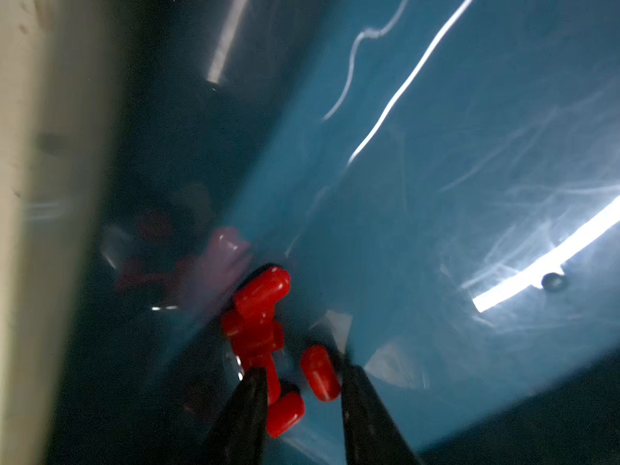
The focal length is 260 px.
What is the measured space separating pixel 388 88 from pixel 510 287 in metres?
0.068

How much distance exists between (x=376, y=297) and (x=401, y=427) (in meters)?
0.068

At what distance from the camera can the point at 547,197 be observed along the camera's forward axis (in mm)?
69

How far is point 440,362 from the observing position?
0.100 m

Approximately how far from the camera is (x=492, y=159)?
0.068 meters

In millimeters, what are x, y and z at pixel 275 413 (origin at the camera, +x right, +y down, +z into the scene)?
(-13, 65, 99)

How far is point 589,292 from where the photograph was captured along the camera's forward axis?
3.12 inches

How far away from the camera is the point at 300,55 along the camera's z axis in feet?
0.204

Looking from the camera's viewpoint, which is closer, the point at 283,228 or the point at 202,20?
the point at 202,20

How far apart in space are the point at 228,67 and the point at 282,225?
42 mm

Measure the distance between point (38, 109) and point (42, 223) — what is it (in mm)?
37

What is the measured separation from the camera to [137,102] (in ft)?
0.227

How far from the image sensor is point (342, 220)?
8.0 centimetres

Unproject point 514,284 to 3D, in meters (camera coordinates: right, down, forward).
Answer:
(0.063, 0.015, 0.082)

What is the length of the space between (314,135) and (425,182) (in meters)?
0.033

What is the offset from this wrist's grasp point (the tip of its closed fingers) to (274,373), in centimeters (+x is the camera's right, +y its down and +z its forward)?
(-1.1, 0.0, 0.2)

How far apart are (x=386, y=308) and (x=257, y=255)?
0.158 feet

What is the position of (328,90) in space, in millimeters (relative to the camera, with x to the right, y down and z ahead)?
(5, -33, 65)

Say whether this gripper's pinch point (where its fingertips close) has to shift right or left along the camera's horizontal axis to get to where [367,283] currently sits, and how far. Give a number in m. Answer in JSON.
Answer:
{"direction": "right", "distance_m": 0.022}

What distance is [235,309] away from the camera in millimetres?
92

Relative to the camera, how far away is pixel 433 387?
106 millimetres

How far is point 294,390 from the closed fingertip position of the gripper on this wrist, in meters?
0.018
